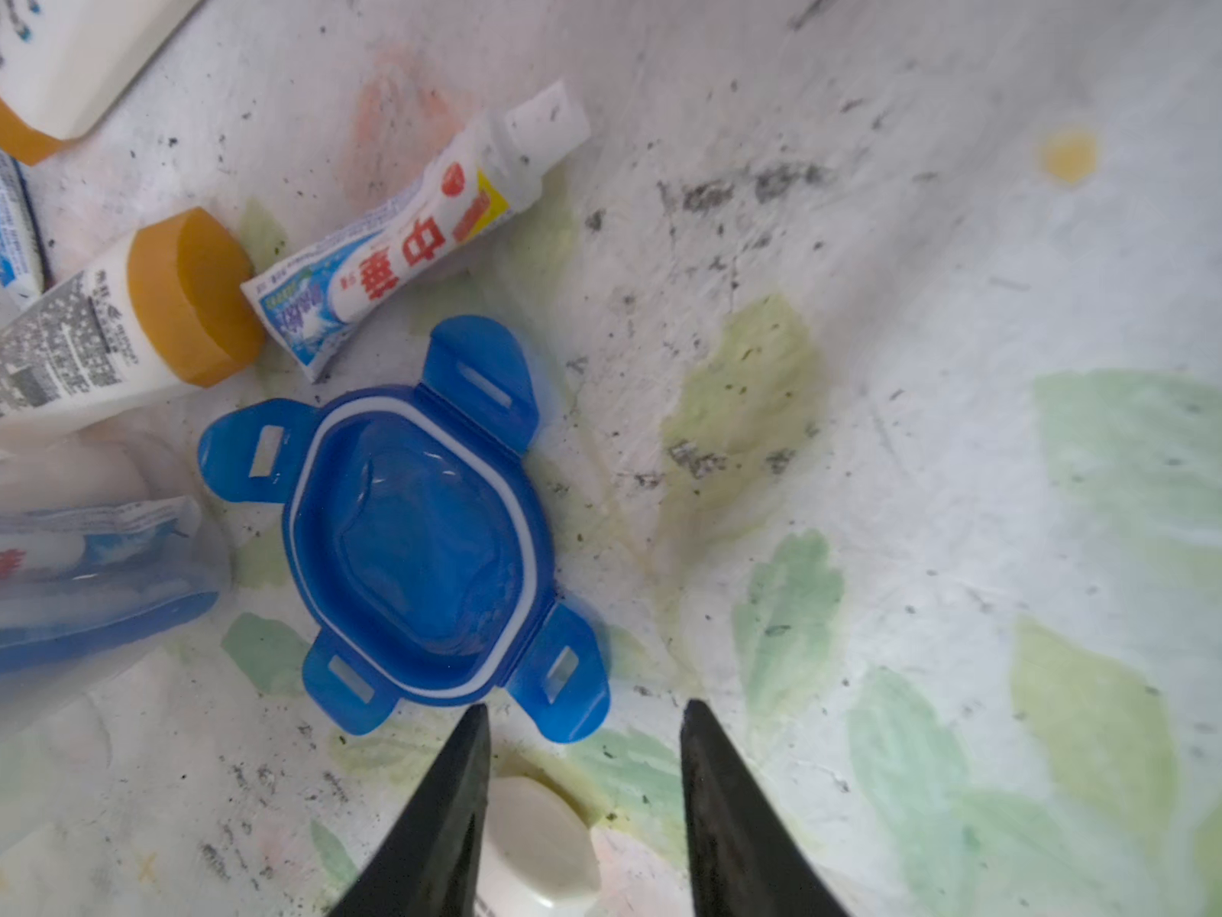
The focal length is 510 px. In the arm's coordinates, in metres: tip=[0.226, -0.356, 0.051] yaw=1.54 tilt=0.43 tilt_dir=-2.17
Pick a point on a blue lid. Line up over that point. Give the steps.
Blue lid: at (416, 536)
Going straight down, the gripper lands at: (640, 632)
Gap right in the picture: about -0.063 m
Gap up in the picture: about 0.014 m
Picture right, in the arm's axes = (cos(yaw), sin(yaw)) = (cos(1.54), sin(1.54)) = (0.031, 1.000)
Picture up, in the arm's axes = (-sin(yaw), cos(yaw)) = (-1.000, 0.031)
Move = gap right * picture right + gap up * picture up = -0.063 * (0.031, 1.000) + 0.014 * (-1.000, 0.031) = (-0.016, -0.063) m
Target = tip + move = (0.226, -0.356) + (-0.016, -0.063) = (0.210, -0.419) m
Length of the move = sqrt((-0.016)^2 + (-0.063)^2) = 0.065 m
Lined up before the move (within 0.02 m)? 0.065 >= 0.02, so no
